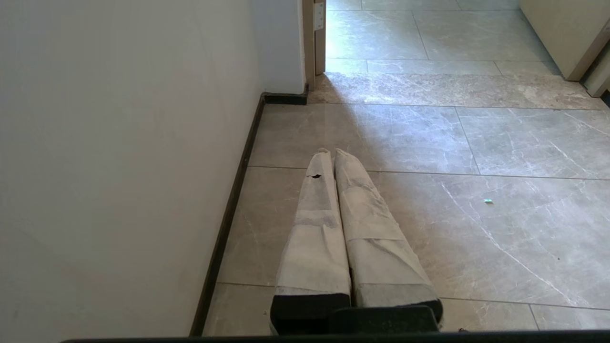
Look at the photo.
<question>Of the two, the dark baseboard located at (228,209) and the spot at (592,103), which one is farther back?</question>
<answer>The spot at (592,103)</answer>
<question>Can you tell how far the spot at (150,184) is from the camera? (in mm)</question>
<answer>About 512 mm</answer>
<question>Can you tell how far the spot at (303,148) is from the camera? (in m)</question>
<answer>About 1.118 m</answer>
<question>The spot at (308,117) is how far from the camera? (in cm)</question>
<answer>About 124.1 cm</answer>
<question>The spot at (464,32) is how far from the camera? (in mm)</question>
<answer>About 1711 mm</answer>
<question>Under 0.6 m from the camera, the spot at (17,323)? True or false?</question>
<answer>True</answer>
